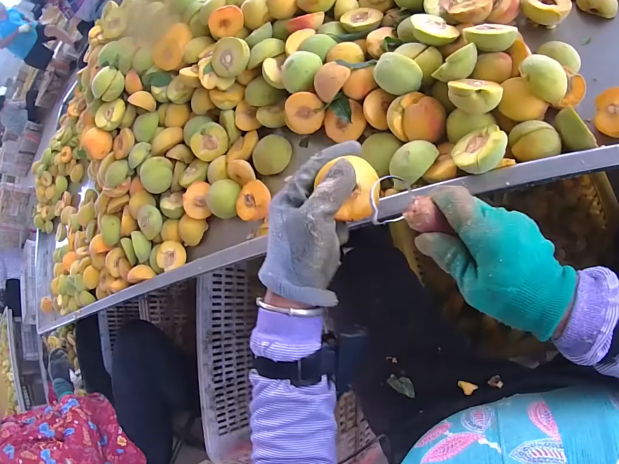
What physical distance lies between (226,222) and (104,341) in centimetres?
75.4

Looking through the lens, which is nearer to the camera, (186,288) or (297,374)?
(297,374)

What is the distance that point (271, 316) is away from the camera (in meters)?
0.316

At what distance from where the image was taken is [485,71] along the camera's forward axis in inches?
13.42

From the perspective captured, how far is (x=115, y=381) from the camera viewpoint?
0.776 meters

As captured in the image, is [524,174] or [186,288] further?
[186,288]

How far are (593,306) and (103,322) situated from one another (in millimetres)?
1223

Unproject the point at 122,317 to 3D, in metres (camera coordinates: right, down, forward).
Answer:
(-0.660, 0.260, 1.103)

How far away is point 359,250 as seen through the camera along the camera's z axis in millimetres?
455

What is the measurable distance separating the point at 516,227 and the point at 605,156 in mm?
163

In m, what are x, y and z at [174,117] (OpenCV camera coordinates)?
(-0.254, -0.209, 0.605)

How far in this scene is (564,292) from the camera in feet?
0.661

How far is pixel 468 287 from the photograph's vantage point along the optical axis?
0.771 ft

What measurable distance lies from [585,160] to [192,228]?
0.564 meters

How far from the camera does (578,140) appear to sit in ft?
0.921

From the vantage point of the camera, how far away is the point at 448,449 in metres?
0.222

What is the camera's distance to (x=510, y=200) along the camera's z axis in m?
0.530

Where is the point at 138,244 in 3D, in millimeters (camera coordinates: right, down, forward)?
(-317, 13, 611)

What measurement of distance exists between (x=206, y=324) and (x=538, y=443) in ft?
2.285

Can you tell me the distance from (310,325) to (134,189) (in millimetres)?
491
